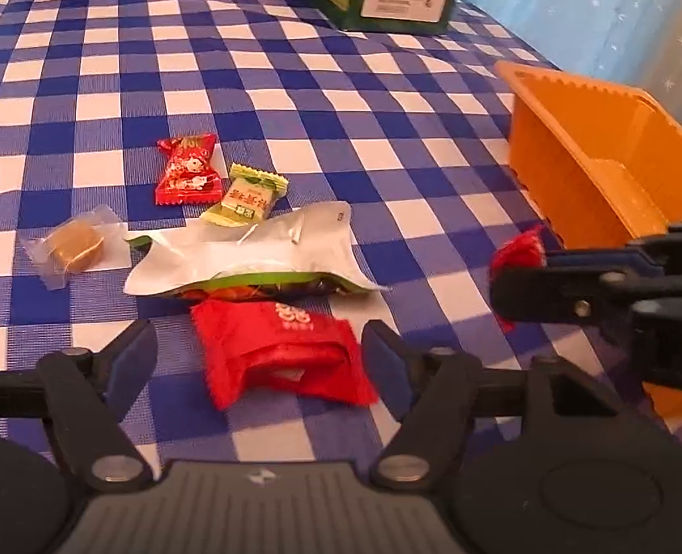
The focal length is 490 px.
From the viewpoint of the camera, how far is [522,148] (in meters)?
0.308

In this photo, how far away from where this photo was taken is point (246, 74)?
0.315 metres

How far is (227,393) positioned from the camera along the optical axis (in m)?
0.163

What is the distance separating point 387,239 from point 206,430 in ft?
0.447

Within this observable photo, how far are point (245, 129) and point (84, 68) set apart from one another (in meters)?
0.128

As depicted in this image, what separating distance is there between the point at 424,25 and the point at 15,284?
1.420 feet

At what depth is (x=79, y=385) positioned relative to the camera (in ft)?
0.255

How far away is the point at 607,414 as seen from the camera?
0.250 feet

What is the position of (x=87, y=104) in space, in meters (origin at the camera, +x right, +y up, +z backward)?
(-0.154, 0.104, -0.255)

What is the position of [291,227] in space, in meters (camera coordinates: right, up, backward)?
(-0.022, 0.022, -0.217)

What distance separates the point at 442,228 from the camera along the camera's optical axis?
27.2 centimetres

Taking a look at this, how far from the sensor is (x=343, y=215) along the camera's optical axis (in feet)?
0.781

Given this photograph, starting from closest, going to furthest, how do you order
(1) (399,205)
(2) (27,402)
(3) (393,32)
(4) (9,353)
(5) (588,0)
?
(2) (27,402), (4) (9,353), (1) (399,205), (3) (393,32), (5) (588,0)

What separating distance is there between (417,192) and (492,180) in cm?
6.8

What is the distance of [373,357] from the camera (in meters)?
0.121

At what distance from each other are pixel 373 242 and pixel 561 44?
804 mm

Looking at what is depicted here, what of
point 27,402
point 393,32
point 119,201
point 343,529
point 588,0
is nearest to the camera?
point 343,529

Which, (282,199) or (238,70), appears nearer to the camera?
(282,199)

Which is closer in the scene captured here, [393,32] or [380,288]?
[380,288]

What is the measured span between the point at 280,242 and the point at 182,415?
0.084 m

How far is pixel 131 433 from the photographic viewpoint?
15.8 cm

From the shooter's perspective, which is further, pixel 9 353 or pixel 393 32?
pixel 393 32

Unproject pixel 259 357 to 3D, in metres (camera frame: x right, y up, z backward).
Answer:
(-0.028, -0.028, -0.168)
